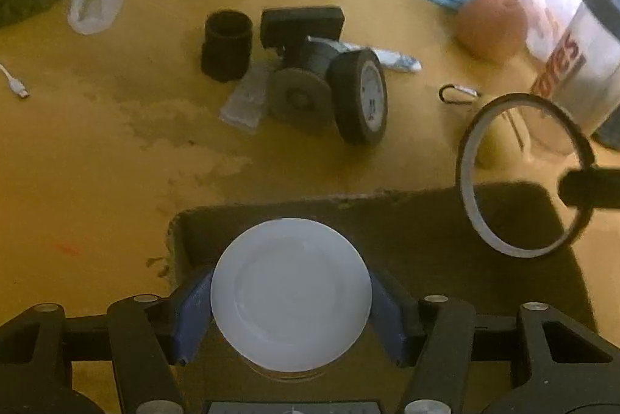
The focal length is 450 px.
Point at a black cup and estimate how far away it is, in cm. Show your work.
Position in the image: (227, 44)
Edge pixels: (222, 82), (231, 9)
Size in the image = sqrt((231 - 222)^2 + (82 - 9)^2) = 74 px
Real size: about 6.2 cm
Distance from the camera = focal length * real size / size in the image = 450 * 6.2 / 74 = 37.7 cm
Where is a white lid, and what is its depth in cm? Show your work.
Position in the image: (291, 304)
Edge pixels: (235, 238), (347, 351)
Size in the image = sqrt((347 - 235)^2 + (351 - 238)^2) = 159 px
Real size: about 4.9 cm
Distance from the camera = focal length * real size / size in the image = 450 * 4.9 / 159 = 13.9 cm
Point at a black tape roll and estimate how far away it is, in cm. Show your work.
Position in the image: (361, 96)
Edge pixels: (349, 51), (370, 146)
Size in the image = sqrt((370 - 349)^2 + (146 - 51)^2) = 97 px
Real size: about 7.1 cm
Distance from the camera = focal length * real size / size in the image = 450 * 7.1 / 97 = 32.9 cm
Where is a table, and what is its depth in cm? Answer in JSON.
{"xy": [53, 182], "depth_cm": 30.0}
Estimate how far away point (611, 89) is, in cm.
29.6
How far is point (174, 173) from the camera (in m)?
0.320
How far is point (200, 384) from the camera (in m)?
0.236
